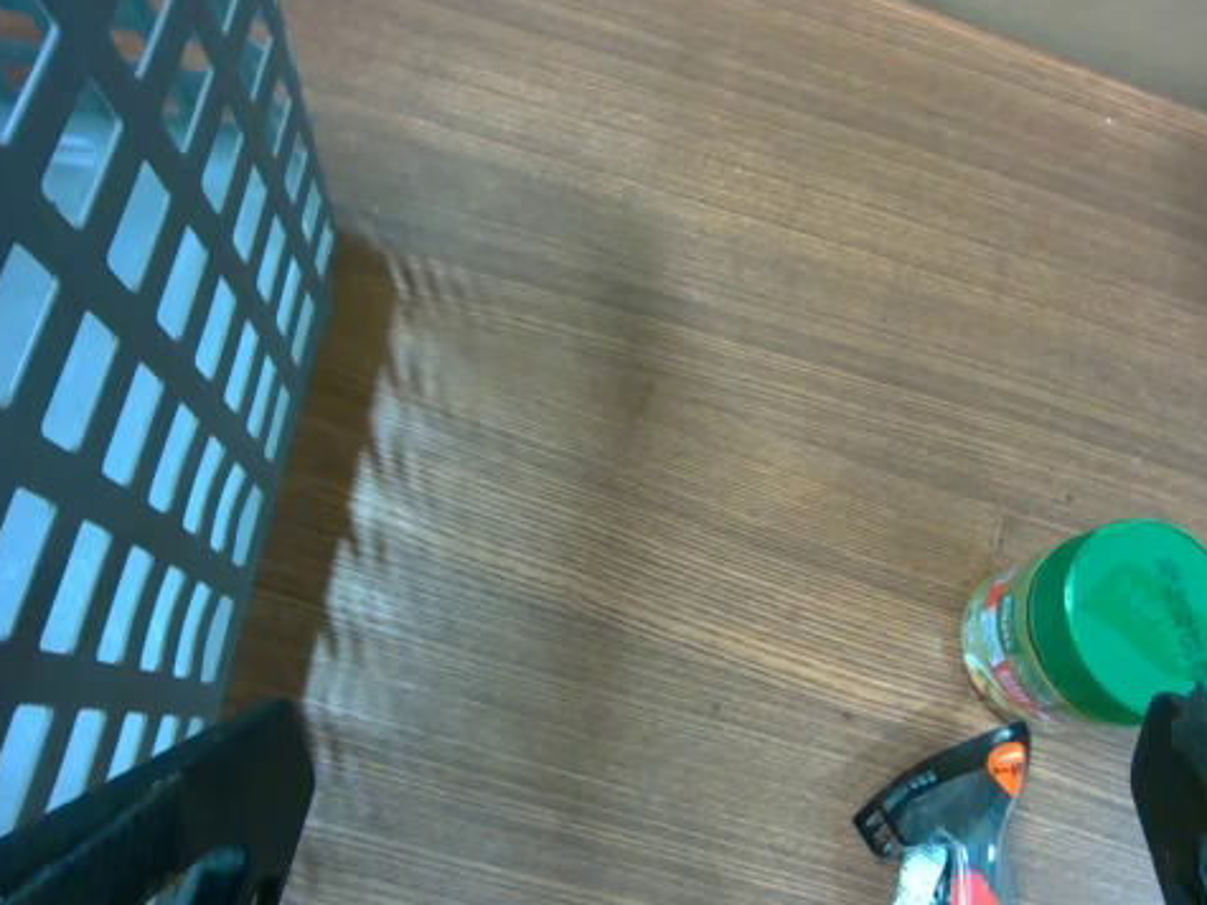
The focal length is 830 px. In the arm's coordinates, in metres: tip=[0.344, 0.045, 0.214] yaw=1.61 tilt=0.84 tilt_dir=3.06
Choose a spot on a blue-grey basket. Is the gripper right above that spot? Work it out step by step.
Blue-grey basket: at (123, 222)
Where the gripper would land: (635, 764)
Error right in the picture ≈ -0.119 m
Error up in the picture ≈ 0.101 m
Picture right, in the arm's axes = (cos(yaw), sin(yaw)) = (cos(1.61), sin(1.61)) = (-0.039, 0.999)
Picture up, in the arm's axes = (-sin(yaw), cos(yaw)) = (-0.999, -0.039)
Move = error right · picture right + error up · picture up = -0.119 · (-0.039, 0.999) + 0.101 · (-0.999, -0.039) = (-0.096, -0.123) m
New position = tip + move = (0.344, 0.045) + (-0.096, -0.123) = (0.248, -0.078) m
Length of the move = √((-0.096)² + (-0.123)²) = 0.156 m
Lined up (within 0.02 m)? 0.156 ≥ 0.02, so no
